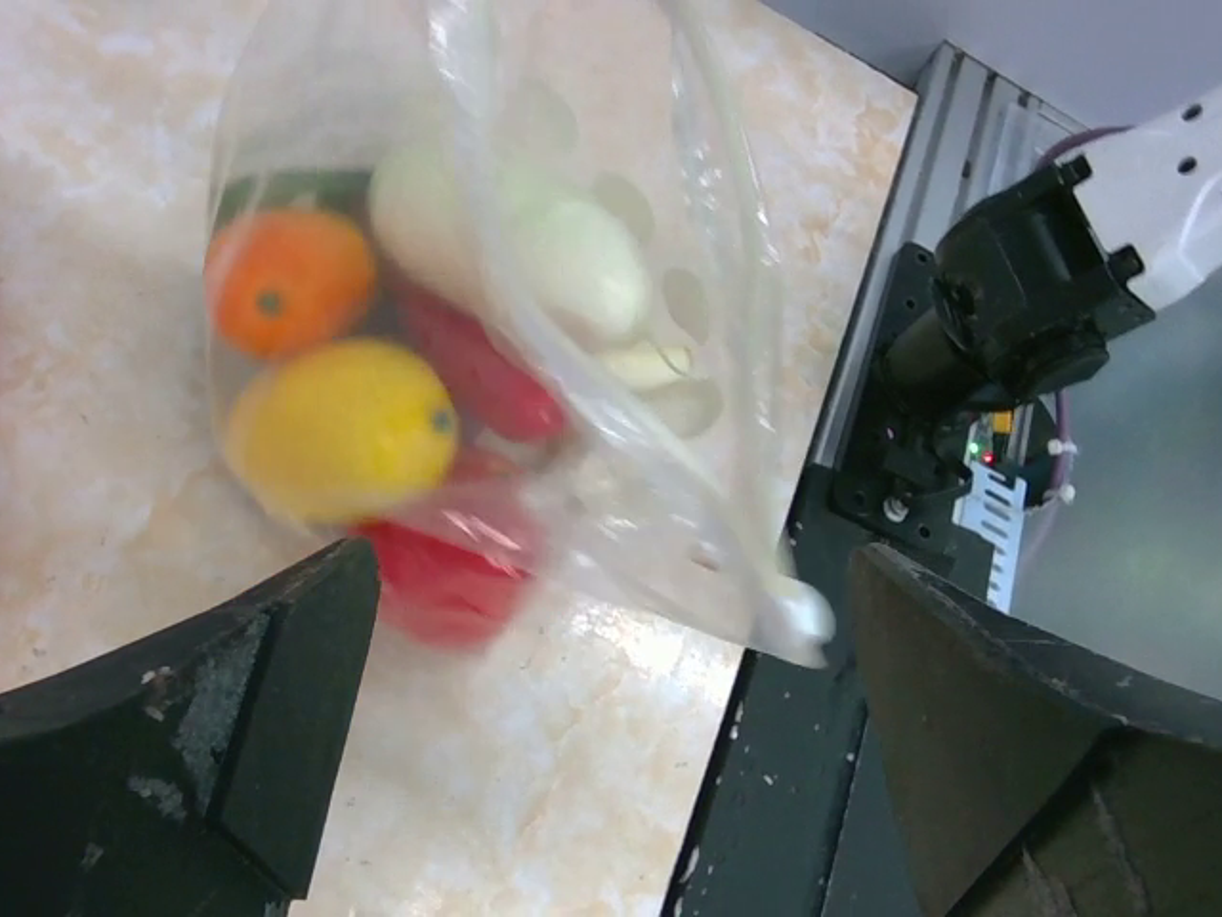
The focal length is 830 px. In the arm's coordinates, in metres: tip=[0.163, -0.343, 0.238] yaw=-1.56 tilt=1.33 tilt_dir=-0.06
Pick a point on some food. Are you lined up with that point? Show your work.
Food: pixel (358, 449)
Where the gripper would land, going straight down: (465, 729)
Offset right in the picture ≈ -0.051 m
Offset up in the picture ≈ 0.065 m
Picture right, in the arm's axes = (cos(yaw), sin(yaw)) = (cos(-1.56), sin(-1.56)) = (0.011, -1.000)
Picture up, in the arm's axes = (-sin(yaw), cos(yaw)) = (1.000, 0.011)
Move = offset right × picture right + offset up × picture up = -0.051 × (0.011, -1.000) + 0.065 × (1.000, 0.011) = (0.064, 0.052) m
New position = tip + move = (0.163, -0.343) + (0.064, 0.052) = (0.227, -0.291) m
Length of the move = √(0.064² + 0.052²) = 0.082 m
Lined up (within 0.02 m)? 0.082 ≥ 0.02, so no
